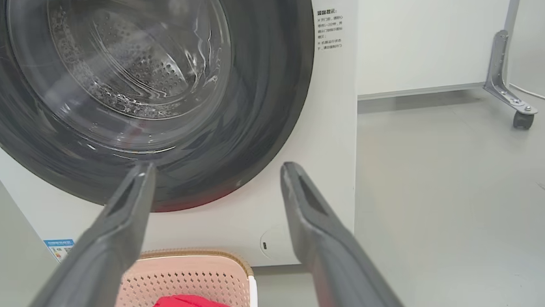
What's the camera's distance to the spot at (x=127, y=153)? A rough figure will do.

approx. 47 centimeters

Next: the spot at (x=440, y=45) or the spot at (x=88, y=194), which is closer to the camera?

the spot at (x=88, y=194)

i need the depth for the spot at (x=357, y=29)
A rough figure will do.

approx. 43 centimeters

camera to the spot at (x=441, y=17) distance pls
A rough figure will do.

approx. 103 centimeters

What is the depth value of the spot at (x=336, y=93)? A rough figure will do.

approx. 47 centimeters

